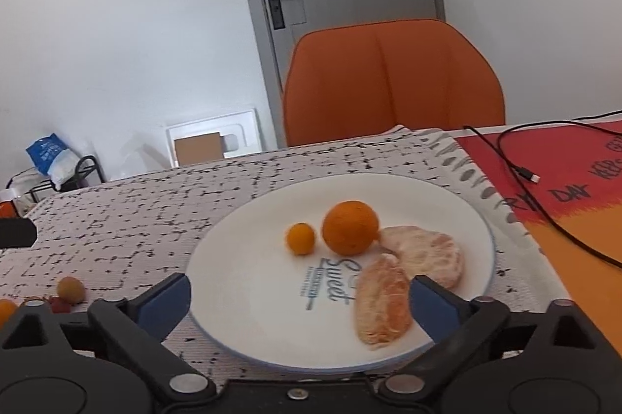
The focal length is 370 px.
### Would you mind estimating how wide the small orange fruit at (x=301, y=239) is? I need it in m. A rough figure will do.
I'd put it at 0.02m.

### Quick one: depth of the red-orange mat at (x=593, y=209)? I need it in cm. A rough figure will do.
About 27cm.

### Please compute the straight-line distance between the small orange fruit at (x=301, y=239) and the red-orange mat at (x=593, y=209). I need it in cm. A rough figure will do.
About 28cm, straight-line.

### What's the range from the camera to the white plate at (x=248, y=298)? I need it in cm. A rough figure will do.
About 25cm from the camera.

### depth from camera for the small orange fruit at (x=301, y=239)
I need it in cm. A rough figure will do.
Around 28cm.

